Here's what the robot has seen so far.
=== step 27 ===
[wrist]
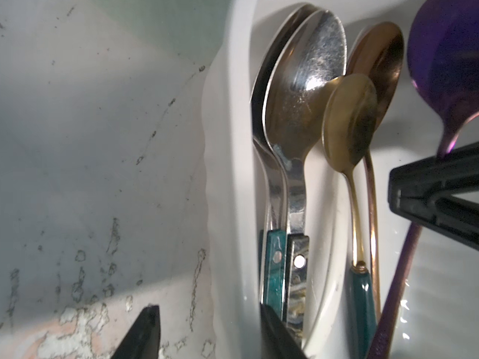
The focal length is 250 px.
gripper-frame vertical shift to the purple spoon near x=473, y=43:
3.3 in up
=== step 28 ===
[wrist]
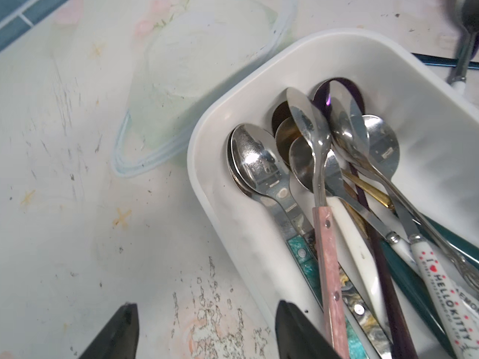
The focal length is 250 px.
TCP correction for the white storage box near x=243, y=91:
1.1 in to the right / 1.9 in up
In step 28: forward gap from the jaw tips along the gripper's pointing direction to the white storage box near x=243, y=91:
5.2 in
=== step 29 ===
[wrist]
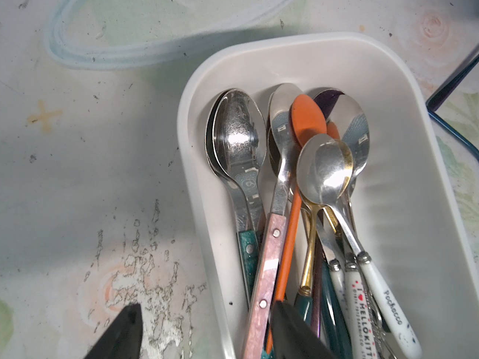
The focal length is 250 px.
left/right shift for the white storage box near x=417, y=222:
6.1 in to the right
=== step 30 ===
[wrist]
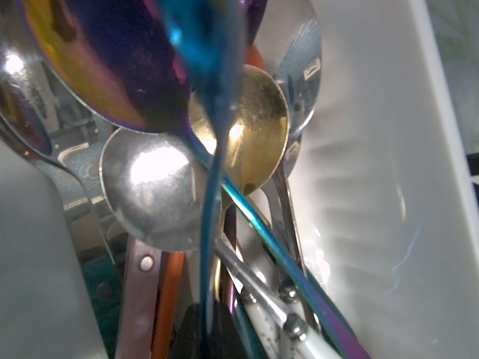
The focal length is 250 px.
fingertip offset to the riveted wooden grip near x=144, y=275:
0.9 in to the left / 0.6 in up / 0.0 in forward
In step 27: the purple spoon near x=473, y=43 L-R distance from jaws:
3.7 in to the right
